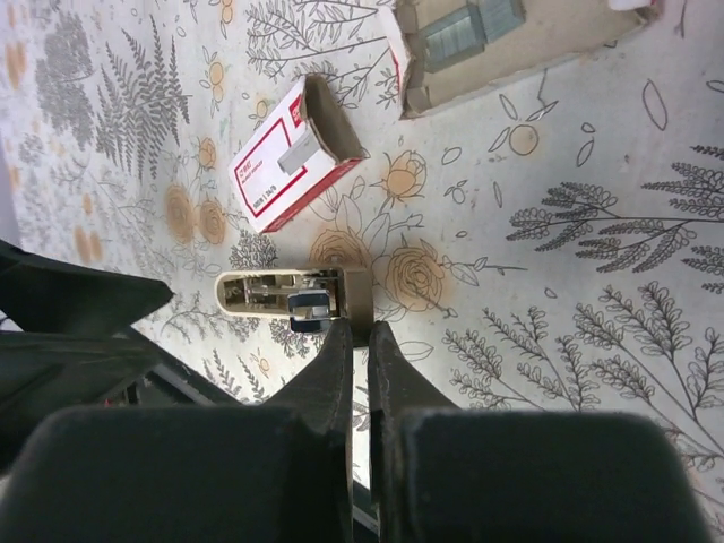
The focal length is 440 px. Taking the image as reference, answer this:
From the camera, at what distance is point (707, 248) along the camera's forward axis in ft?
0.365

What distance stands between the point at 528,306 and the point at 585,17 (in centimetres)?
8.4

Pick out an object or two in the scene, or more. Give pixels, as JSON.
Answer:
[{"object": "stapler", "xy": [284, 296]}]

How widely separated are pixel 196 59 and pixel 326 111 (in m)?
0.117

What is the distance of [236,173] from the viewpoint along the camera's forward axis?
0.686 feet

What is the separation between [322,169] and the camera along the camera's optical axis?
0.175 meters

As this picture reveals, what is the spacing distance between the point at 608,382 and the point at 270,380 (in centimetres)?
18.0

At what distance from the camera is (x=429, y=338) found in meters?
0.175

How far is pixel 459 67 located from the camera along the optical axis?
13.9 centimetres

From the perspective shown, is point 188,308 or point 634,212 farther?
point 188,308

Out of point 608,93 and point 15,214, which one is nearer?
point 608,93

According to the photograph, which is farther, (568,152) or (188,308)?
(188,308)

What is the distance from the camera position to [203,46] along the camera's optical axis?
0.773 ft

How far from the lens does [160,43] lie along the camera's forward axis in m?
0.263

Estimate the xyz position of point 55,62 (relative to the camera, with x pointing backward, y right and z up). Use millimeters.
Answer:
(-383, -271, 187)

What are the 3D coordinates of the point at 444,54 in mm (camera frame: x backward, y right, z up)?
(-141, 25, 71)

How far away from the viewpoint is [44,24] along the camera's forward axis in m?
0.382

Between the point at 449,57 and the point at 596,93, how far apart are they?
4.6 centimetres
